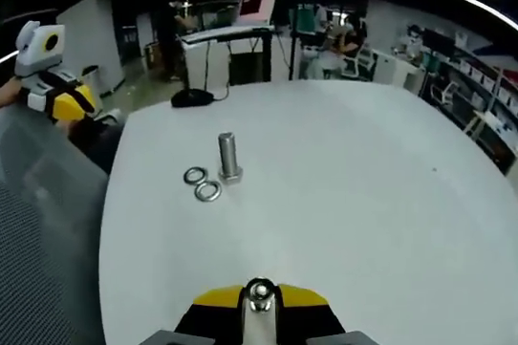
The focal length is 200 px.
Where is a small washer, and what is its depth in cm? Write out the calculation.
Position in the image: (204, 197)
Edge pixels: (194, 191), (221, 191)
Size in the image = 221 - 194 = 27 px
True size ~ 3.6 cm
Depth = focal length * true size / size in the image = 200 * 3.6 / 27 = 26.7 cm
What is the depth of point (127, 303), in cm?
15.9
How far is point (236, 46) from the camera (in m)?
1.57
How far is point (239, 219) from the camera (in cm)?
23.1
